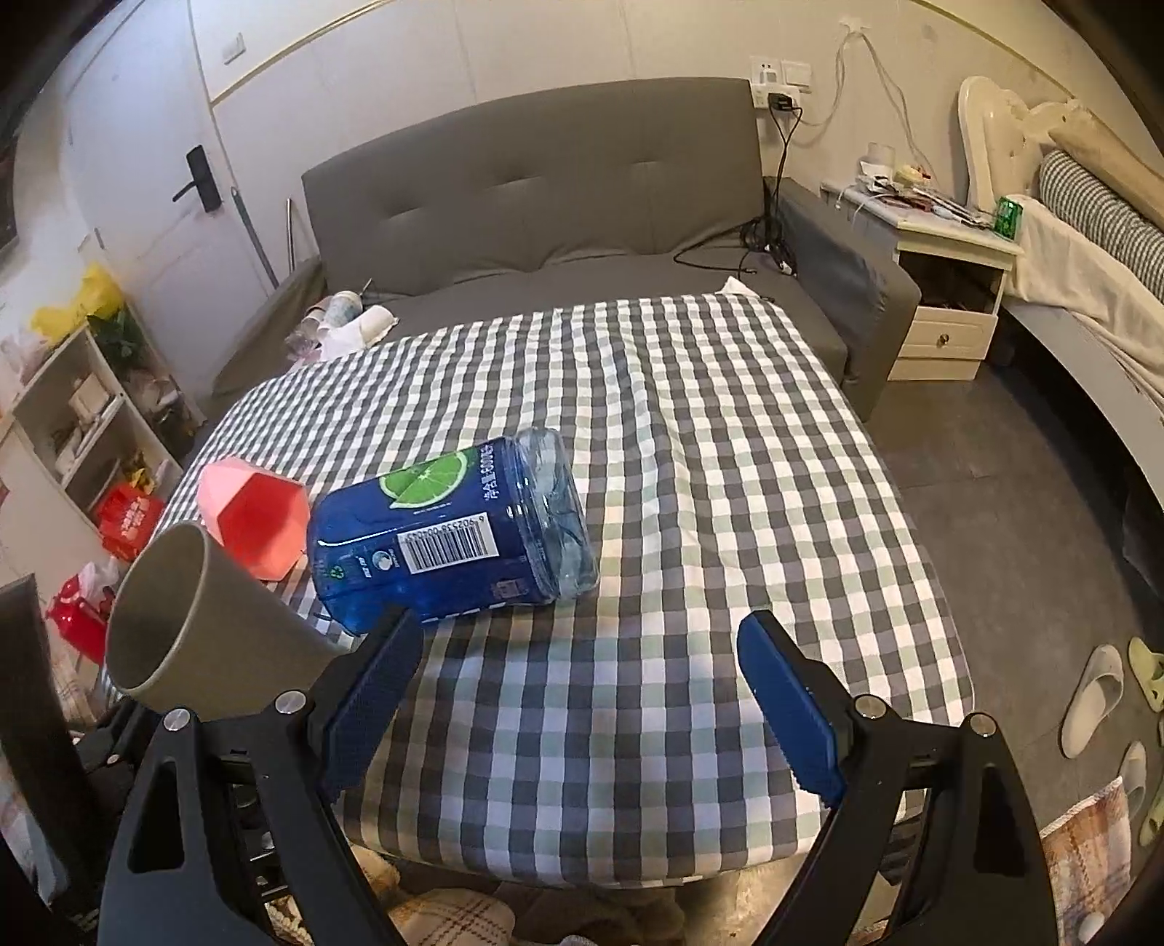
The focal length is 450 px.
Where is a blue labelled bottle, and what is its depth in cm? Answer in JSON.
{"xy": [479, 527], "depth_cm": 14.9}
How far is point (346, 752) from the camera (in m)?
0.063
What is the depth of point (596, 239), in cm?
93.1
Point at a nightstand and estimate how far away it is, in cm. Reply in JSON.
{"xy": [931, 251], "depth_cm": 66.2}
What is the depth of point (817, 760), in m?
0.061
